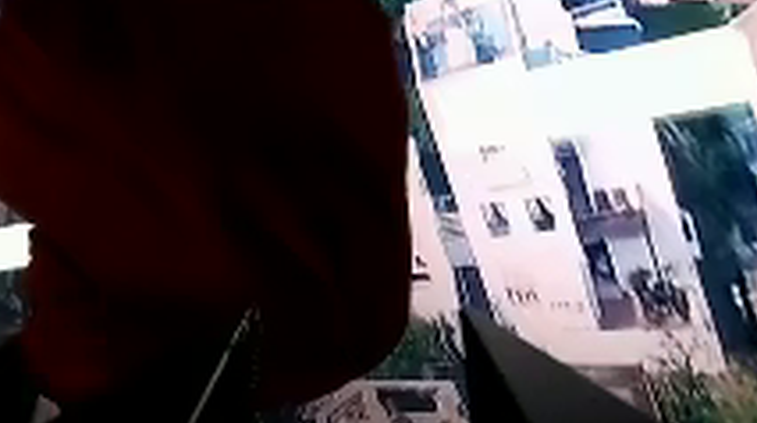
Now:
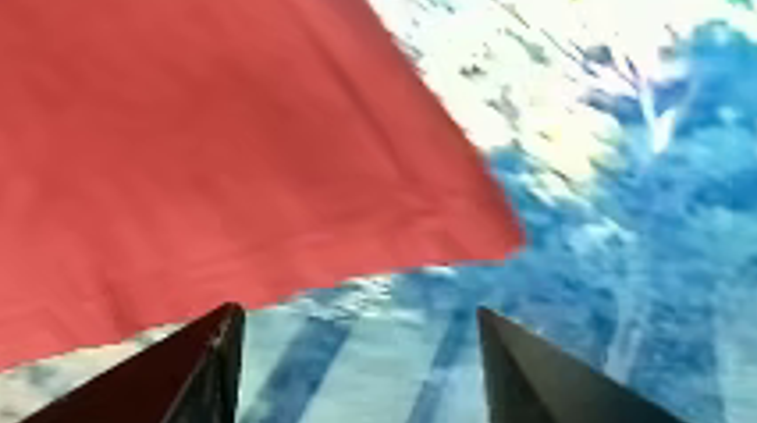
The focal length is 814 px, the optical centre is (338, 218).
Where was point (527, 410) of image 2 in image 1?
on the gripper
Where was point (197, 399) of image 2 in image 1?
on the gripper
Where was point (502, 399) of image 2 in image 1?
on the gripper
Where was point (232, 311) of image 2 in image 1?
on the gripper
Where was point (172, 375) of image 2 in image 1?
on the gripper
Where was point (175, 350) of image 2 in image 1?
on the gripper
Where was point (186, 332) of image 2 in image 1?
on the gripper
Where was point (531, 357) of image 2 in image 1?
on the gripper
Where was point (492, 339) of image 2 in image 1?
on the gripper
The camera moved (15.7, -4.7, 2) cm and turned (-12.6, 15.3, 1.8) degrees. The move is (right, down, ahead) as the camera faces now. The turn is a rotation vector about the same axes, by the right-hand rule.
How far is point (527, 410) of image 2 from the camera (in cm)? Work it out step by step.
Match in image 1: it moves with the camera, so can't triangulate
Depth by eye ≈ 15.8 cm
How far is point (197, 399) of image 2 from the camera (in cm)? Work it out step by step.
Match in image 1: it moves with the camera, so can't triangulate
Depth by eye ≈ 16.3 cm
